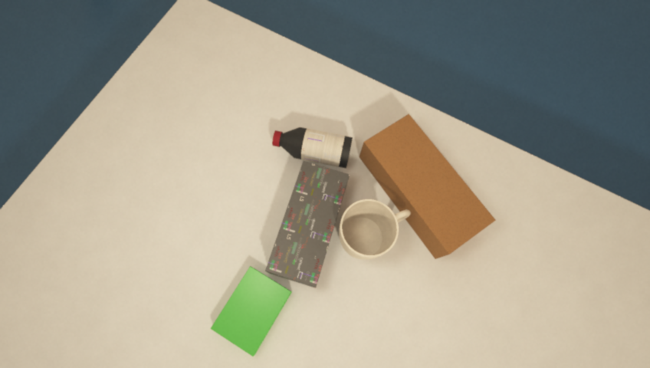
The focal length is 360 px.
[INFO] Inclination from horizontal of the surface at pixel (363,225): 0 deg
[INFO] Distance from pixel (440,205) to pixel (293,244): 0.257 m
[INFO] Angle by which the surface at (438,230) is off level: 0 deg
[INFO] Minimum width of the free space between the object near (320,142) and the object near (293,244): 0.016 m
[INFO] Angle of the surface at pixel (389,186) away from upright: 0 deg
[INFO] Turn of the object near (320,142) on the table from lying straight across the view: 11 deg
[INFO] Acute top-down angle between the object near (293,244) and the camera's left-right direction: 73 deg
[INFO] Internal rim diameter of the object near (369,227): 0.088 m
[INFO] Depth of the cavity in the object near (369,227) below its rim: 0.095 m
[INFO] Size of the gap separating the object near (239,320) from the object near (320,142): 0.213 m
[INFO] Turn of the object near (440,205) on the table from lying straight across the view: 56 deg
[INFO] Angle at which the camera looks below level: 72 deg
